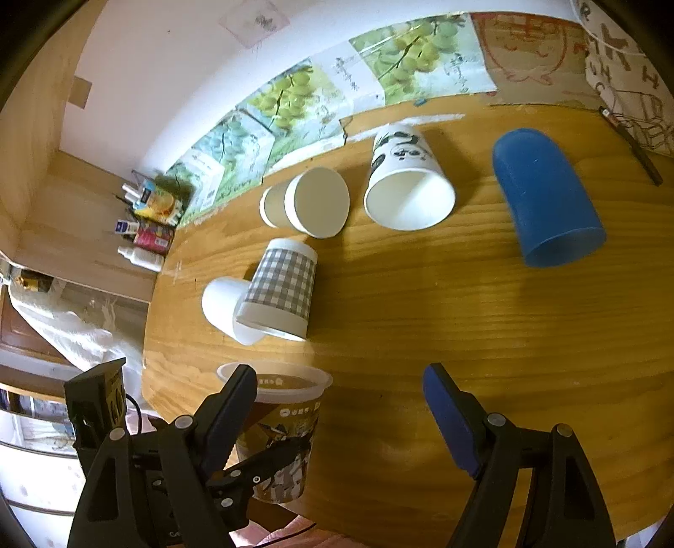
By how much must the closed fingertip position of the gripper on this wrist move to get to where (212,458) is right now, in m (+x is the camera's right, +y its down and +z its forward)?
(-0.044, 0.017, -0.061)

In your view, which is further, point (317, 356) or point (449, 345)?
point (317, 356)

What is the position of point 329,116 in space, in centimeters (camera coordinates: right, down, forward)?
(-1.7, -27.7, 32.8)

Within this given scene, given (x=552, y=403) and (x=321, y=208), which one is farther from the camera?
(x=321, y=208)

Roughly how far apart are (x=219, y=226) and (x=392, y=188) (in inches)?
13.42

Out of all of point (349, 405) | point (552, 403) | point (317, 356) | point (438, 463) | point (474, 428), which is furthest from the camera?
point (317, 356)

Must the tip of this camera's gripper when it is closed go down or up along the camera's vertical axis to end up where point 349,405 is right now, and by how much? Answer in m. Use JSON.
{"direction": "down", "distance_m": 0.059}

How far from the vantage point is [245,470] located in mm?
127

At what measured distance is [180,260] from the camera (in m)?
0.485

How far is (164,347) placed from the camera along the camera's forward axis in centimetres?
45.0

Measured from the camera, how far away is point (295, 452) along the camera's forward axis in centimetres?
15.8

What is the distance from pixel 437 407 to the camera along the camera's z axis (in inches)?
3.74

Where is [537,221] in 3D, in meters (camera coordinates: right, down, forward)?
(0.125, -0.049, 0.125)

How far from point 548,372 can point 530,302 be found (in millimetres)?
55

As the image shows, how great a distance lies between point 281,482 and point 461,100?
1.406 feet

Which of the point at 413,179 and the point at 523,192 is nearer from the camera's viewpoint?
the point at 523,192

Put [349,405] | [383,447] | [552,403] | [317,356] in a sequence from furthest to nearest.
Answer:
1. [317,356]
2. [349,405]
3. [383,447]
4. [552,403]

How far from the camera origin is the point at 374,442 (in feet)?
0.647

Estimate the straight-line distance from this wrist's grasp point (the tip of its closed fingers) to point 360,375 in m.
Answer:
0.097

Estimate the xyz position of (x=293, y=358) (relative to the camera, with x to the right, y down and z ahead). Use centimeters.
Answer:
(-4.9, 6.3, 26.0)

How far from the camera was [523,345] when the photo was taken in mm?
156

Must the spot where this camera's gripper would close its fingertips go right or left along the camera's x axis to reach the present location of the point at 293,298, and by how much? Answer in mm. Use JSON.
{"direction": "left", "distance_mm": 41}

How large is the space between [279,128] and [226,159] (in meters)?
0.148

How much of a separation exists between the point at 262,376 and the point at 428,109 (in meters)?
0.340

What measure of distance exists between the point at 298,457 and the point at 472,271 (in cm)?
19.5

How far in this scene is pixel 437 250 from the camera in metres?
0.208

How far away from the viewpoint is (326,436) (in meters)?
0.222
